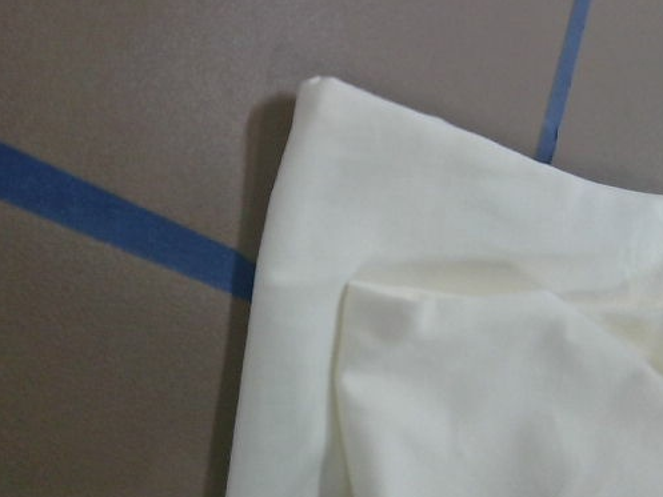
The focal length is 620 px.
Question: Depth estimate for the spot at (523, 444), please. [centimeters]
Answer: 20.4 cm.

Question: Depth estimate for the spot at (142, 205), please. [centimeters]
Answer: 13.5 cm.

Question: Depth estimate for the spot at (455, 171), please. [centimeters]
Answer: 18.5 cm.

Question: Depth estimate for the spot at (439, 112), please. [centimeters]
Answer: 18.8 cm.

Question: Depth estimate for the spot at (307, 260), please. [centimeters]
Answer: 15.9 cm.

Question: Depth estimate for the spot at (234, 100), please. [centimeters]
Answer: 14.8 cm.

